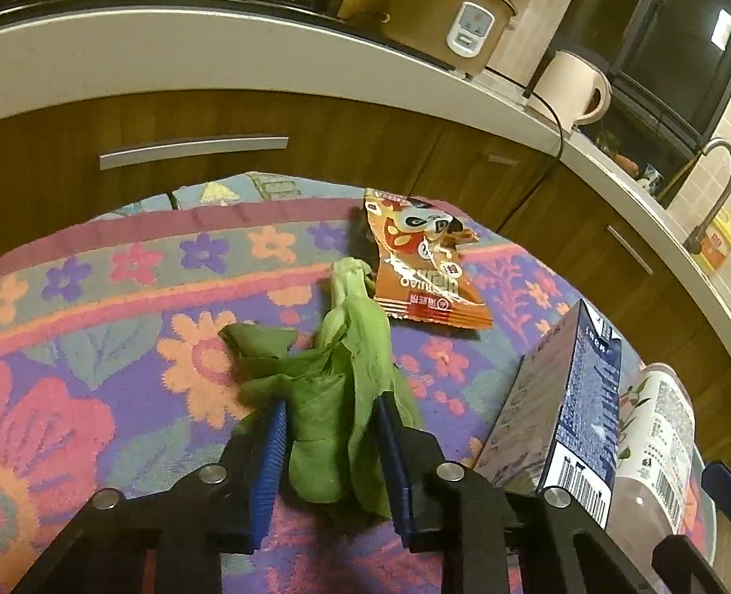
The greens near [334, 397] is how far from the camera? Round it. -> Maybe 12 centimeters.
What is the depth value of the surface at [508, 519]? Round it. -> 6 centimeters, roughly.
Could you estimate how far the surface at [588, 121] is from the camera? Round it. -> 75 centimeters.
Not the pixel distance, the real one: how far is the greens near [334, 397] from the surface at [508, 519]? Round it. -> Roughly 7 centimeters.
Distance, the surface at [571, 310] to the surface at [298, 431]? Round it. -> I'd say 16 centimeters.
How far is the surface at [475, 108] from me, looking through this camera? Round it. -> 38 centimeters from the camera.
